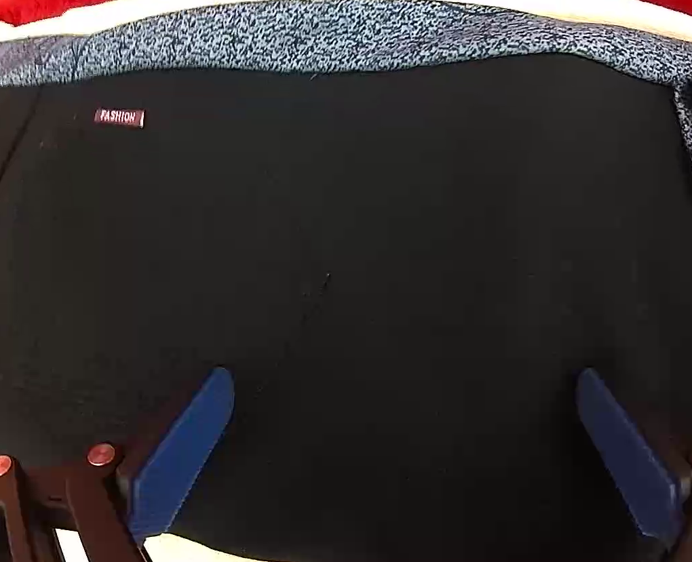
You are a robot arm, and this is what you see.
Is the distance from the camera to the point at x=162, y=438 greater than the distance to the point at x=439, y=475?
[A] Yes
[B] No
B
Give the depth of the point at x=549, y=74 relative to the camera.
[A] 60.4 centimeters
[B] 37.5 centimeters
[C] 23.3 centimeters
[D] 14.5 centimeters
D
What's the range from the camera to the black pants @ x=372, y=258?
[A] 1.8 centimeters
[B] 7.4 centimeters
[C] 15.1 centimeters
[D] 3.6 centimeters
C
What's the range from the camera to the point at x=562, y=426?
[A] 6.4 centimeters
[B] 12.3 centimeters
B
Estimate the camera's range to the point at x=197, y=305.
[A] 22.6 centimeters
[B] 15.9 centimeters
B
